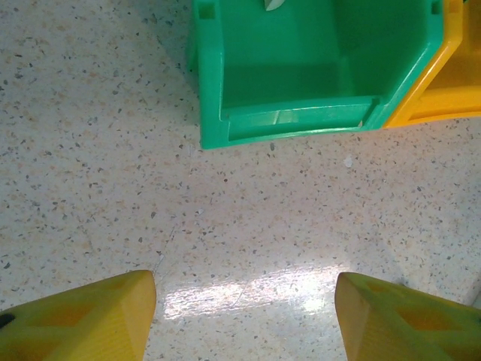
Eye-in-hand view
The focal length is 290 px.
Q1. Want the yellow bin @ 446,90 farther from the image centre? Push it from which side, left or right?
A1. left

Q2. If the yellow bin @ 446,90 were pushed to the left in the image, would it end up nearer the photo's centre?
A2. yes

